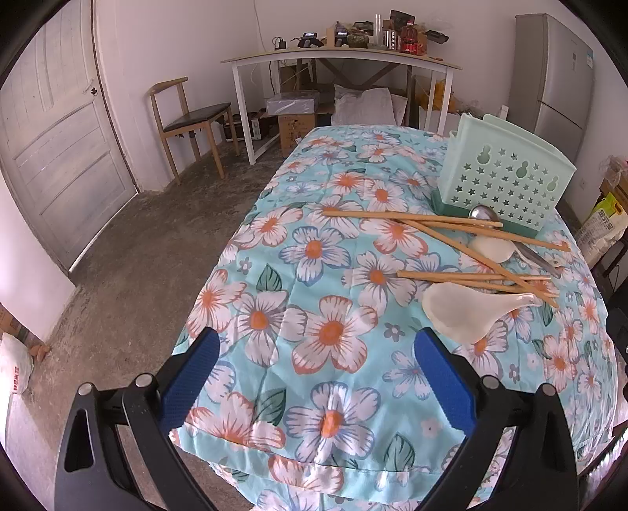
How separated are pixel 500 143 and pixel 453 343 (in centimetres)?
20.4

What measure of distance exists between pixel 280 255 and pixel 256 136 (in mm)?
1763

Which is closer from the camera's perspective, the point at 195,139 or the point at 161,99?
the point at 161,99

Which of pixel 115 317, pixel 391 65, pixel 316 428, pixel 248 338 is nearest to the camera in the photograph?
pixel 316 428

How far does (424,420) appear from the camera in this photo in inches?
4.98

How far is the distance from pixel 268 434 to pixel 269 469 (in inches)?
1.12

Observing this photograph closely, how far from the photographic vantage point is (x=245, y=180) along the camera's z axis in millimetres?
1253

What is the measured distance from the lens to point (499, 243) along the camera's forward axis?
8.09 inches

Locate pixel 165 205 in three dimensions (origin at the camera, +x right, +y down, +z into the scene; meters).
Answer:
(-0.854, -0.339, 1.168)

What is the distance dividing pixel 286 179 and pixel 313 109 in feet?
3.63

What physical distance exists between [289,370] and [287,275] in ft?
0.27

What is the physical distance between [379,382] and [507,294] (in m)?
0.17

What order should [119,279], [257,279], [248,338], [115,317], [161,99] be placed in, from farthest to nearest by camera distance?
[161,99]
[119,279]
[115,317]
[257,279]
[248,338]

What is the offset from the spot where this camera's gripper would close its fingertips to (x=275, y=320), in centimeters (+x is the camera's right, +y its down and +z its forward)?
(-3.0, 0.9, 5.3)

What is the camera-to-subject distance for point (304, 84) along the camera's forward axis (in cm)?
152.1

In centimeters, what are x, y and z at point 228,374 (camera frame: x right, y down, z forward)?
(-6.2, 7.9, 15.5)

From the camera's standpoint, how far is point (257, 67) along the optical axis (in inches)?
62.91

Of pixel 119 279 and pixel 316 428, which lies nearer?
pixel 316 428

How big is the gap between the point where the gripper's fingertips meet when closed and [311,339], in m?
0.05

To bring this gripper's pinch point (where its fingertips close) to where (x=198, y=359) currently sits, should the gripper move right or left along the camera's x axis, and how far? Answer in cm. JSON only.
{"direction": "left", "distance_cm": 4.6}

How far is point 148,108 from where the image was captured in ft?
3.15

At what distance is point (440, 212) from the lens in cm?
26.5

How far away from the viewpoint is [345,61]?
4.741ft

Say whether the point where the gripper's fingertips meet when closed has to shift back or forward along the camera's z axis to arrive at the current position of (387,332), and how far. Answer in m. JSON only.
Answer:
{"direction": "forward", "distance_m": 0.041}

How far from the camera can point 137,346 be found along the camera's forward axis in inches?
25.22

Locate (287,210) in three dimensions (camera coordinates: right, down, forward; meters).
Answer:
(-0.028, -0.058, 0.256)

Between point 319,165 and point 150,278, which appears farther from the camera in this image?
point 150,278
